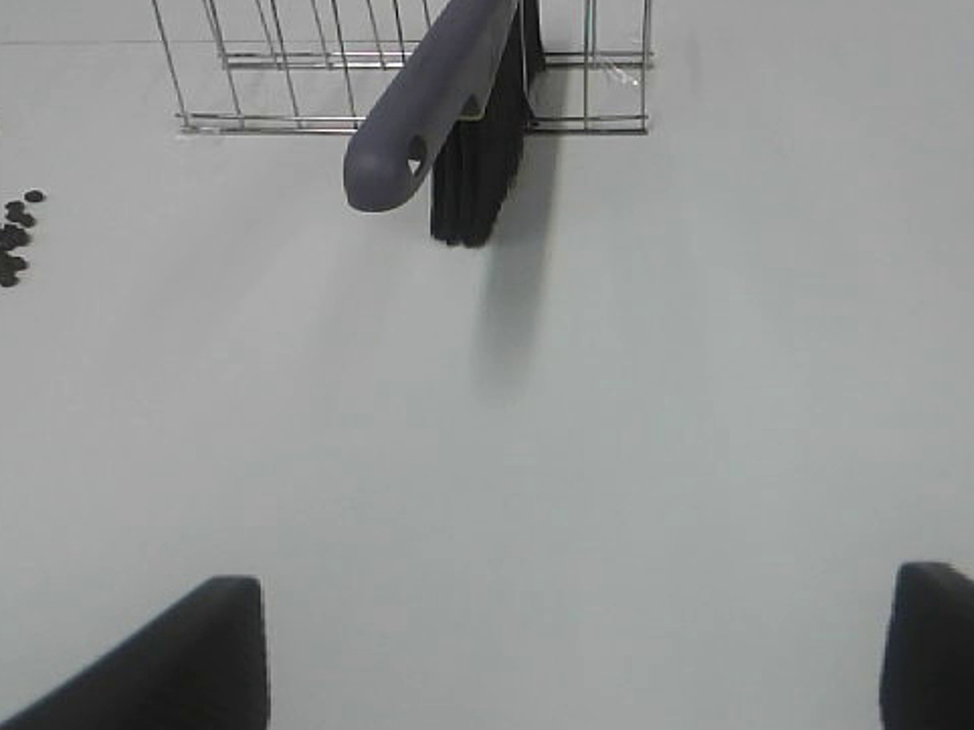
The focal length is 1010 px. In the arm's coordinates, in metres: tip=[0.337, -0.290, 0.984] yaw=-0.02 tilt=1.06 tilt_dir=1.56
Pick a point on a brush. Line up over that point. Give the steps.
Brush: at (451, 69)
Going straight down, the gripper lands: below the image
Offset right in the image ≈ -0.048 m
Offset up in the image ≈ 0.349 m
Image right, in the arm's axes = (cos(yaw), sin(yaw)) = (cos(-0.02), sin(-0.02)) = (1.000, -0.020)
Image up, in the arm's axes = (-sin(yaw), cos(yaw)) = (0.020, 1.000)
Move = offset right × image right + offset up × image up = -0.048 × (1.000, -0.020) + 0.349 × (0.020, 1.000) = (-0.041, 0.350) m
New position = tip + move = (0.337, -0.290) + (-0.041, 0.350) = (0.296, 0.060) m
Length of the move = √((-0.041)² + 0.350²) = 0.352 m
Lined up before moving (within 0.02 m)? 0.352 ≥ 0.02, so no
